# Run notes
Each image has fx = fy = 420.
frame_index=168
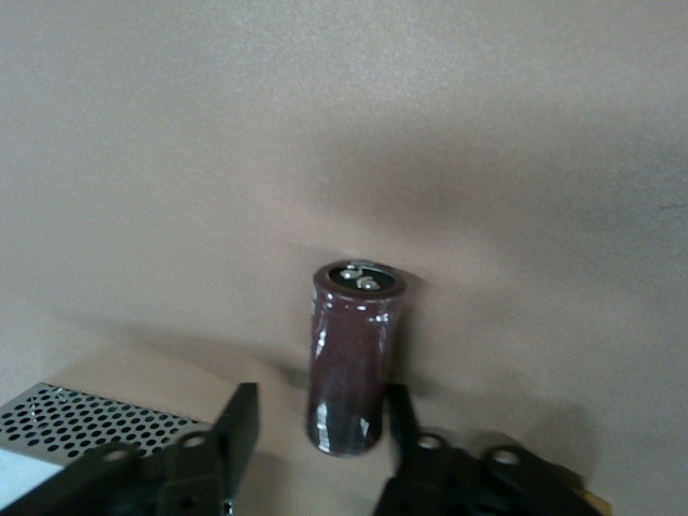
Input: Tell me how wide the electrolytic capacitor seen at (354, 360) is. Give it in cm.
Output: roughly 2.8 centimetres
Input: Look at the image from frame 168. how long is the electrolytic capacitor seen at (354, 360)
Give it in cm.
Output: roughly 6.8 centimetres
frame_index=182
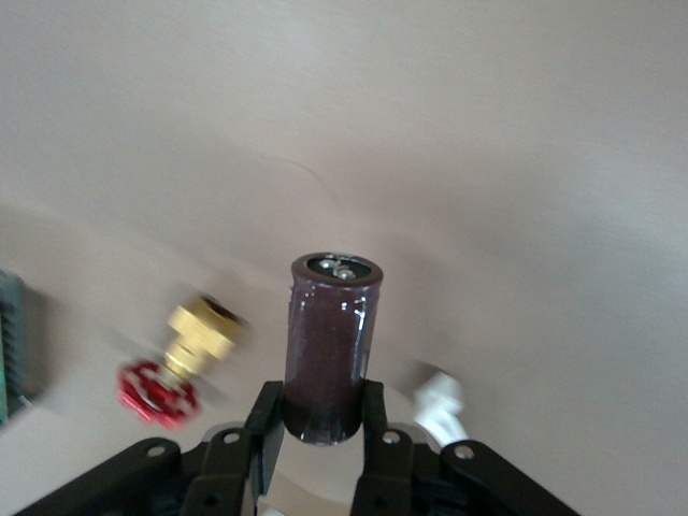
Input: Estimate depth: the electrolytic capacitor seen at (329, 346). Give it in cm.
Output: roughly 13.5 centimetres
